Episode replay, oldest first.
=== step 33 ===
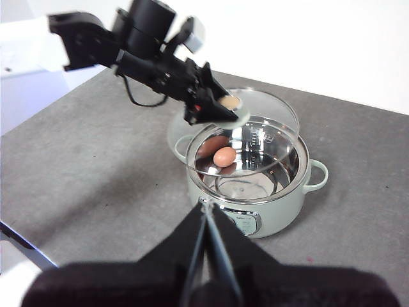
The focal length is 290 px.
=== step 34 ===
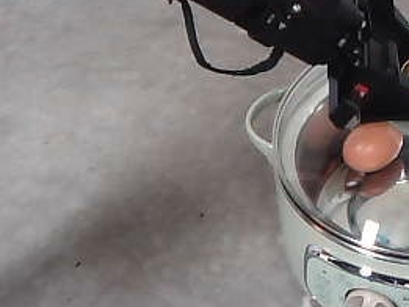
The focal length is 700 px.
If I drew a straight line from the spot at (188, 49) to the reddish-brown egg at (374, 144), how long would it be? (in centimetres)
I get 34.4 cm.
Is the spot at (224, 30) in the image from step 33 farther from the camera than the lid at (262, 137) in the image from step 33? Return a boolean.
true
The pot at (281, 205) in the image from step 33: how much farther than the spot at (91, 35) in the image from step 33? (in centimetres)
It's 13.5 cm farther away.
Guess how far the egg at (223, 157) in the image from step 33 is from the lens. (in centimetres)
Estimated at 63.1 cm.
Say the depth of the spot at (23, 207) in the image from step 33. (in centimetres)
68.1 cm from the camera.
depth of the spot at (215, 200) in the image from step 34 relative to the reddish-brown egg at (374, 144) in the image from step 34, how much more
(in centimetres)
Something like 10.9 cm.
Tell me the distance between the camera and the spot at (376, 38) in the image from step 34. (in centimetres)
45.2 cm or so.
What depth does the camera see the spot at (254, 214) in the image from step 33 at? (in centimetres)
Its depth is about 49.2 cm.
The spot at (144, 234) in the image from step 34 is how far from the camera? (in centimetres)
It's 68.4 cm away.
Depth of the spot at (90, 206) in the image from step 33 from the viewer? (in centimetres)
Around 66.9 cm.
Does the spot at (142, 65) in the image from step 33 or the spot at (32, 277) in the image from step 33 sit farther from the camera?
the spot at (32, 277) in the image from step 33
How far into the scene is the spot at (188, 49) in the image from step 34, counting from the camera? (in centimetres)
Roughly 86.6 cm from the viewpoint.
